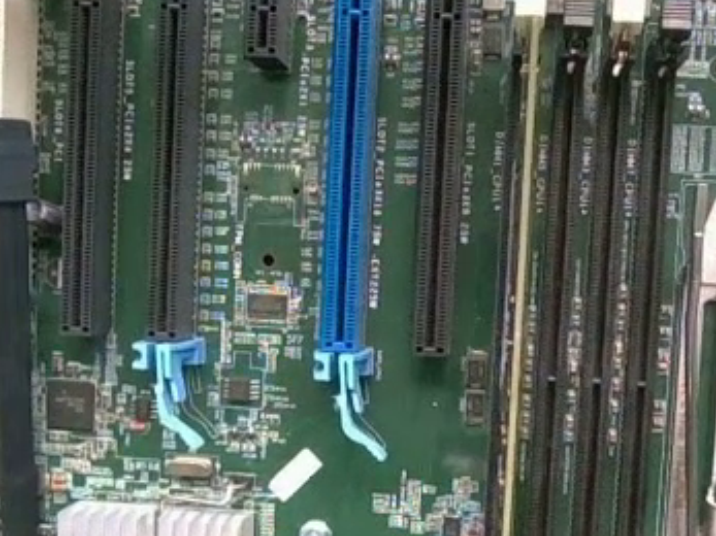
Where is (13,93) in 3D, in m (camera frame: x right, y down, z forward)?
(-0.077, -0.039, 0.197)

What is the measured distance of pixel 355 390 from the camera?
7.12 inches

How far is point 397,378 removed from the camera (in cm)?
19.1

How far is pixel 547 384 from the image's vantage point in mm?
183

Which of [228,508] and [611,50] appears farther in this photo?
[228,508]

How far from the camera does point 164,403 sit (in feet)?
0.603

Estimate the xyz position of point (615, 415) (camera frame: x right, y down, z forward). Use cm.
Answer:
(5.9, 3.4, 18.0)

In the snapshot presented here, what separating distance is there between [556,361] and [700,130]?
0.062m

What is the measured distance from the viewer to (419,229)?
0.612 feet

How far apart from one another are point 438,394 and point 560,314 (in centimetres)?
3.4

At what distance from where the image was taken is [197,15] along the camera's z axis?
19.7 cm

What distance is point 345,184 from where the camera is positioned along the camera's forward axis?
0.187m

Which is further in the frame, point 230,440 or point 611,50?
point 230,440

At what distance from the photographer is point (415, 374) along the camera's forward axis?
0.625 feet

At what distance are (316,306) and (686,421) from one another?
0.090 m

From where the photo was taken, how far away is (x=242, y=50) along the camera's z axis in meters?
0.198

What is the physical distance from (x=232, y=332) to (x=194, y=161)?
4.1 cm

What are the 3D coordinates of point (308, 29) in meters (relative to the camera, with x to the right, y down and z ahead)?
(-0.011, -0.055, 0.196)

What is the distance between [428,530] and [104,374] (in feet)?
0.285

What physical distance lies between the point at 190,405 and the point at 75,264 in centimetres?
4.2
